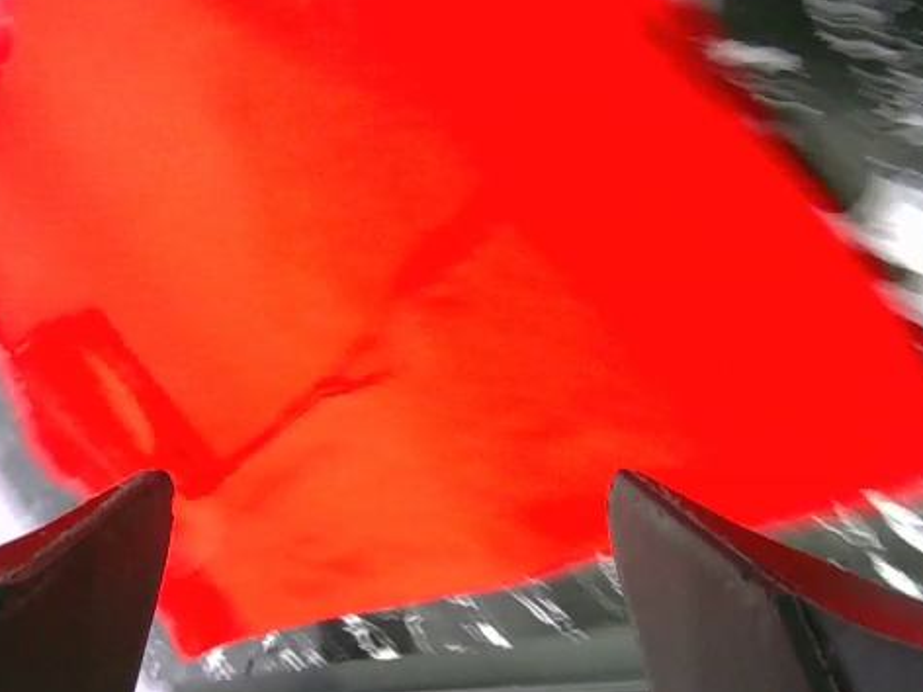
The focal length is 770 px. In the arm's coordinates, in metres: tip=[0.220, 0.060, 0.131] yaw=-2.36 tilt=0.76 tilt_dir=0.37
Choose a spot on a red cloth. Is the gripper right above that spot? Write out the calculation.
Red cloth: at (347, 217)
Spot straight below the gripper: (657, 275)
Error right in the image ≈ -0.123 m
Error up in the image ≈ -0.013 m (as if seen from straight overhead; perspective puts the point's pixel above the landing spot)
Image right, in the arm's axes = (cos(yaw), sin(yaw)) = (cos(-2.36), sin(-2.36)) = (-0.710, -0.704)
Image up, in the arm's axes = (-sin(yaw), cos(yaw)) = (0.704, -0.710)
Move = error right · image right + error up · image up = -0.123 · (-0.710, -0.704) + (-0.013) · (0.704, -0.710) = (0.078, 0.096) m
Target = tip + move = (0.220, 0.060) + (0.078, 0.096) = (0.298, 0.156) m
Distance to move = √(0.078² + 0.096²) = 0.124 m
Lined up (within 0.02 m)? 0.124 ≥ 0.02, so no
